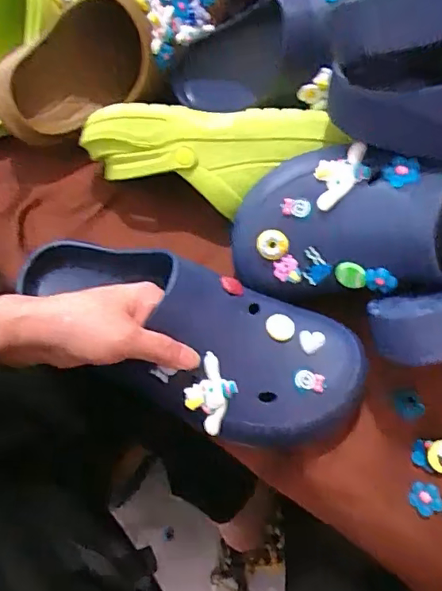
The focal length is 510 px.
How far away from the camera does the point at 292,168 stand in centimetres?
43.2

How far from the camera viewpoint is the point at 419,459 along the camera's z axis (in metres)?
0.426

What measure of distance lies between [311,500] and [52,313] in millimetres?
286

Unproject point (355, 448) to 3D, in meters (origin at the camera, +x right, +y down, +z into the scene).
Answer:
(0.115, 0.130, 0.433)

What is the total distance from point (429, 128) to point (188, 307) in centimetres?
21.3

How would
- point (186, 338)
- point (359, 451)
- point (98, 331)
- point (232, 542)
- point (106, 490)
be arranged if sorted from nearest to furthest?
point (98, 331)
point (186, 338)
point (359, 451)
point (106, 490)
point (232, 542)

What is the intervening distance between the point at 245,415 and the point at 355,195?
0.631 ft

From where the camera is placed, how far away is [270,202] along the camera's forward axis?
1.391 feet

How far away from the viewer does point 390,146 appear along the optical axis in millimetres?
376

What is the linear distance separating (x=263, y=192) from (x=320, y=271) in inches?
3.33

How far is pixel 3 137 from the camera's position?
1.740 ft

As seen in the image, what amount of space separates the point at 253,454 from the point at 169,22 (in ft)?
1.454

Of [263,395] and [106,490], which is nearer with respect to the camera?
[263,395]

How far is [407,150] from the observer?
1.212 ft

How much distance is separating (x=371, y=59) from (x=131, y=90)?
0.272 meters

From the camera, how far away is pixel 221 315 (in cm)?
39.0

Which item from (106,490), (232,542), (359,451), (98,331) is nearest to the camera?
(98,331)

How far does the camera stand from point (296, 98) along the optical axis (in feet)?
1.503

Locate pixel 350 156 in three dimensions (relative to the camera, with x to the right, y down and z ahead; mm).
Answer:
(103, -111, 400)

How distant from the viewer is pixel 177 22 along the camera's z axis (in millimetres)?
526

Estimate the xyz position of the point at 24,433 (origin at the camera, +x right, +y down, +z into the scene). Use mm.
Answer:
(-193, 135, 507)

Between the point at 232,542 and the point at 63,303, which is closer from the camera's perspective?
the point at 63,303

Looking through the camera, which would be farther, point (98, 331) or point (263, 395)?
point (263, 395)
